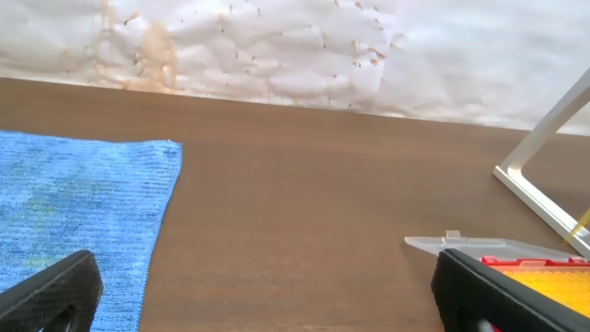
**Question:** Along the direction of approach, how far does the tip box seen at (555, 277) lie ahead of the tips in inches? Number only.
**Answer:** 5.3

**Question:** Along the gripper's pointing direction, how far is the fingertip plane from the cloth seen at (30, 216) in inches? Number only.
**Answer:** 6.7

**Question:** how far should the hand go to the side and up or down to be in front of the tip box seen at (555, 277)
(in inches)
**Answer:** right: 8.7 and down: 5.4

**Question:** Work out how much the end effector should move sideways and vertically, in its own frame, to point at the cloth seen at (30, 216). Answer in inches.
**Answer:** left: 8.8 and down: 5.0

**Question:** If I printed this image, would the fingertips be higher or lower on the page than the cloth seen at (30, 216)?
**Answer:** lower

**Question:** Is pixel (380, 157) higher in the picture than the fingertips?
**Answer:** yes

